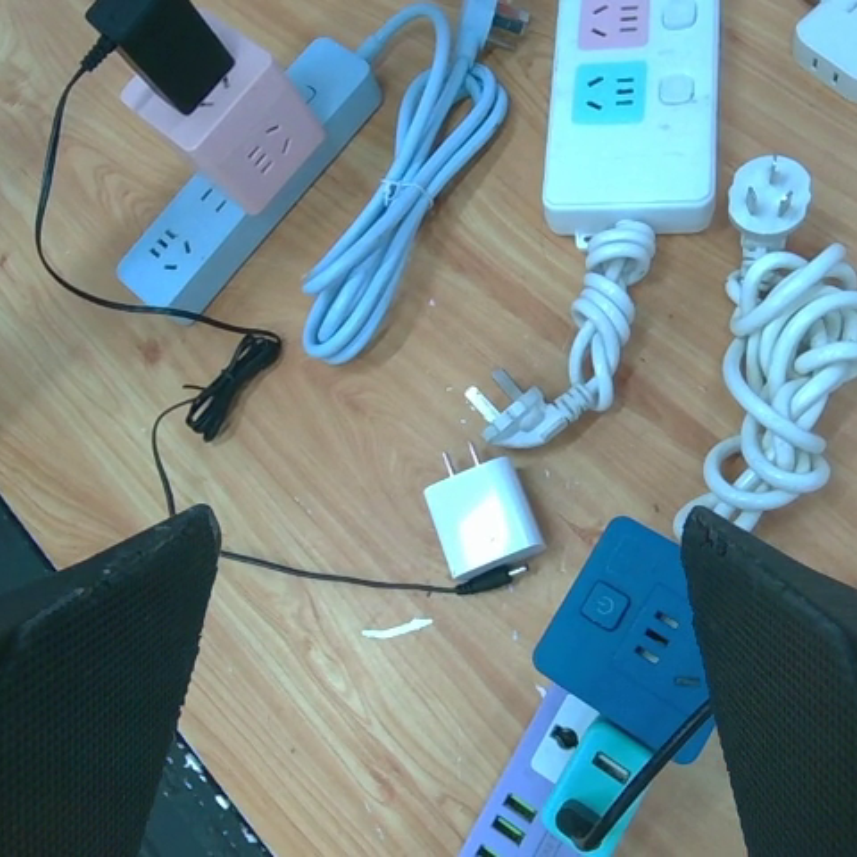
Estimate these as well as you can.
Input: The white power strip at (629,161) would vanish from the frame earliest under a pan in which direction, left or right?
Output: left
Input: Which sideways error, left or right from the camera's view, does the teal plug have when the gripper is the reference?
Output: right
Input: Which side should I shove the white power strip from, left or right, so it slides out of the frame across the more distant side edge?
Output: right
Input: Would a small move of the gripper to the camera's left take it farther from the teal plug?
Output: yes
Input: Tearing strips off a print of this image starting at its bottom, which of the white power strip or the teal plug is torn away first?
Output: the teal plug
